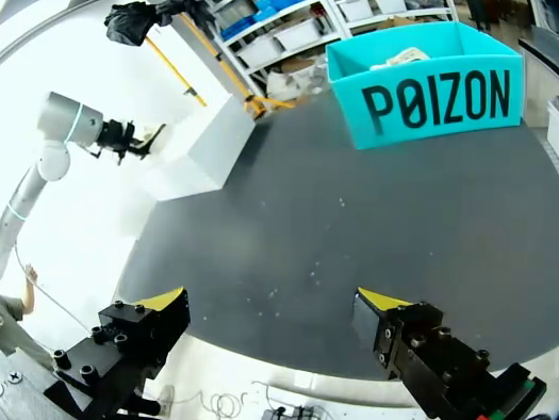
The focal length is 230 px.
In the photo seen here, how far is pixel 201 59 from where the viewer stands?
6.077 ft

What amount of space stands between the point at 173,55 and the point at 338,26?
62.02 inches

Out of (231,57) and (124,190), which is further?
(231,57)

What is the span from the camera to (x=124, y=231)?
1.326 meters

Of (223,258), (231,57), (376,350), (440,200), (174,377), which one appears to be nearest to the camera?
(376,350)

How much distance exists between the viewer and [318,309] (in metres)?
0.286

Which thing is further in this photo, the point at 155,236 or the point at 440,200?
the point at 155,236

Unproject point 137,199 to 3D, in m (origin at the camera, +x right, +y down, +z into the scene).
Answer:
(-1.046, -0.080, 1.437)

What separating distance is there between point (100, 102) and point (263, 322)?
6.078 feet

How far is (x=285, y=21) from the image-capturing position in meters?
1.946

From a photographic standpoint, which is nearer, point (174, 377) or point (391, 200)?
point (391, 200)

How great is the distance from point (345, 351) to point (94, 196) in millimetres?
1643

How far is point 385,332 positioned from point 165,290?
535 mm

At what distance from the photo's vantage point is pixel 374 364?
20.5 cm

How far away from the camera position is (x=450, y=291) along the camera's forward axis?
20.5cm

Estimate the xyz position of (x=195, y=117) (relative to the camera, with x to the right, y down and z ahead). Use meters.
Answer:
(-0.312, -0.347, 0.755)

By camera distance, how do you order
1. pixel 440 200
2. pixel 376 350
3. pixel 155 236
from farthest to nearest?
pixel 155 236, pixel 440 200, pixel 376 350

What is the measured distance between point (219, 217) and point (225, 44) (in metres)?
2.284

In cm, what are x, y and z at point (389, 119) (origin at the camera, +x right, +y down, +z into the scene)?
(19.6, -16.1, 34.6)

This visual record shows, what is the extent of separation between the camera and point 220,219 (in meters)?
0.521

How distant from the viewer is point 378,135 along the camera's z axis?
38.1 cm

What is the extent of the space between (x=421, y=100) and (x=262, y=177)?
385 millimetres

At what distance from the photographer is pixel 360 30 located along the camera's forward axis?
1520 millimetres
